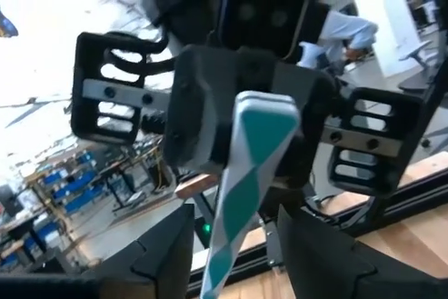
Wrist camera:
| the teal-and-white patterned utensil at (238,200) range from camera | 8 centimetres |
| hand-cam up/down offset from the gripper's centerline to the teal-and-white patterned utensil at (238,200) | Up by 2 centimetres |
